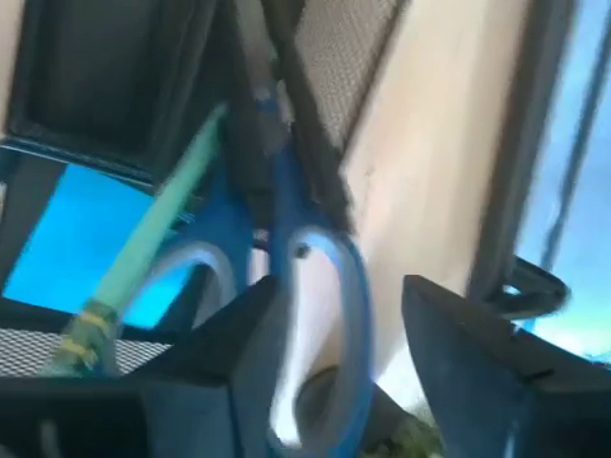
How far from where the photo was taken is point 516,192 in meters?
0.288

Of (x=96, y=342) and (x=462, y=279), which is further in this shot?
(x=462, y=279)

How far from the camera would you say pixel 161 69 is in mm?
189

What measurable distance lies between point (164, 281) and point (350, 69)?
0.154m

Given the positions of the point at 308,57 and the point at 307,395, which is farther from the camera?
the point at 307,395

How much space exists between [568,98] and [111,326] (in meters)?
1.183

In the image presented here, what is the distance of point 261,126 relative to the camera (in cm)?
11.8

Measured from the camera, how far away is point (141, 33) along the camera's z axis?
181 mm

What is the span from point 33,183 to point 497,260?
296 millimetres

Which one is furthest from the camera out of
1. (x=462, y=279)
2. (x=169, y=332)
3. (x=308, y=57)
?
(x=462, y=279)

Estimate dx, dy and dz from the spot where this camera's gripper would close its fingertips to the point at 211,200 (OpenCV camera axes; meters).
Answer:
(-0.035, -0.026, 0.008)

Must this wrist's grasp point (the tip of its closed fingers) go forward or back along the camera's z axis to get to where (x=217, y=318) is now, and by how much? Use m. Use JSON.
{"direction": "back", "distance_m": 0.033}

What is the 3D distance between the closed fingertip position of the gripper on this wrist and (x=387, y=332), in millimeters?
222

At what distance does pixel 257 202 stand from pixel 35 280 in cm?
15.0

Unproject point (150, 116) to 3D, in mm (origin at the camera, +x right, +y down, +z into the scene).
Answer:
(-74, -54, 195)

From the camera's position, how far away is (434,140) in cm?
26.6

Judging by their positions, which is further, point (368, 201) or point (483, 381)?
point (368, 201)

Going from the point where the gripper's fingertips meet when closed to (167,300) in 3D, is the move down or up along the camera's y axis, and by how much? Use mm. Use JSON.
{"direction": "down", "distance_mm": 22}

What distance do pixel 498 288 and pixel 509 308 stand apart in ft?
0.055

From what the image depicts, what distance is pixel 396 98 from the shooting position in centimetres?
24.5

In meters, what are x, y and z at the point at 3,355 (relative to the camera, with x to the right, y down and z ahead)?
(-0.153, 0.064, 0.204)

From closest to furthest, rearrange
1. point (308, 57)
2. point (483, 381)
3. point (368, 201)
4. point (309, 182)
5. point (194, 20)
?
point (483, 381), point (309, 182), point (194, 20), point (308, 57), point (368, 201)

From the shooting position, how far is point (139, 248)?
9.6 cm

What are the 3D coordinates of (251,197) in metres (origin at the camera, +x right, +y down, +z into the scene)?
(-0.015, -0.009, 0.115)

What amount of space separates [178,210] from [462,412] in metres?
0.078

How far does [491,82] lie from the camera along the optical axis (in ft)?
0.873

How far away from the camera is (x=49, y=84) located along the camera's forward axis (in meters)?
0.175
